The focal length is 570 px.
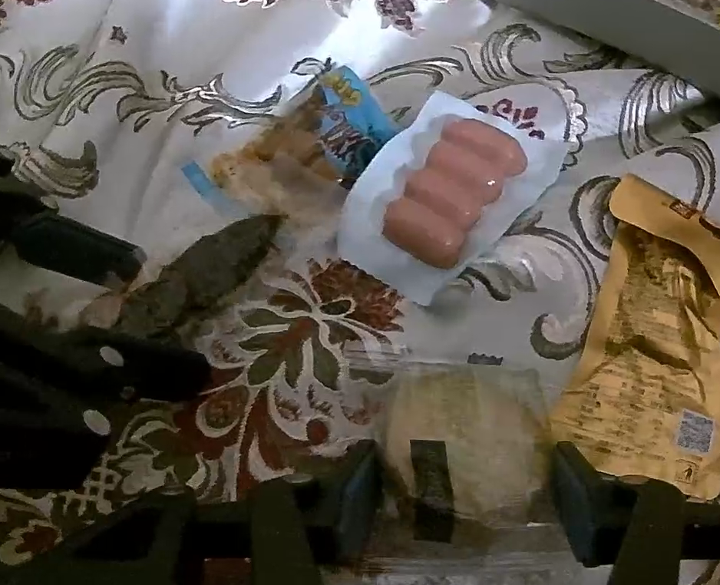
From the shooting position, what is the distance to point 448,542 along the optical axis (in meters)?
0.121

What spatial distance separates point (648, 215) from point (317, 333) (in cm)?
12.1

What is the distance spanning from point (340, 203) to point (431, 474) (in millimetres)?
130

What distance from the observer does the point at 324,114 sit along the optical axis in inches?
9.62

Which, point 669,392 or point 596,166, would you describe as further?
point 596,166

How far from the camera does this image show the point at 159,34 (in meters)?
0.264

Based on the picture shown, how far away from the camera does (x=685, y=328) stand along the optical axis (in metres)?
0.165

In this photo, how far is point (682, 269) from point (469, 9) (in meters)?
0.204

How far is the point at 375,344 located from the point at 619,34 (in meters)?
0.187

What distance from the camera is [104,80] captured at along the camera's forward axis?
234mm

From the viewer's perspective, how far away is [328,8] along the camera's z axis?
0.275 metres

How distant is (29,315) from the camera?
190mm

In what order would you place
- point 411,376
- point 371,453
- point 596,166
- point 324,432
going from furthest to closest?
point 596,166 → point 324,432 → point 411,376 → point 371,453

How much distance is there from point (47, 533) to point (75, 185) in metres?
0.144

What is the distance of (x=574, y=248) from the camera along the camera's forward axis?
190mm

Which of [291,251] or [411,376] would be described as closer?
[411,376]

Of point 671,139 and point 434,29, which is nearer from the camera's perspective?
point 671,139

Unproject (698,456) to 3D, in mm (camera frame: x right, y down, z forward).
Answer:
(104, 52, 152)

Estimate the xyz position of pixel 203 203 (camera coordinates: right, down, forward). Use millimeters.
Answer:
(-66, -37, 232)

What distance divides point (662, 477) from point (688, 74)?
18.1 cm

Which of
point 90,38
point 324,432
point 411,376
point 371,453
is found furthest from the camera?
point 90,38

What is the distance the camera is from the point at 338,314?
0.649 feet

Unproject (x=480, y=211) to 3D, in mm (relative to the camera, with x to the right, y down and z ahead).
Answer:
(43, -30, 205)
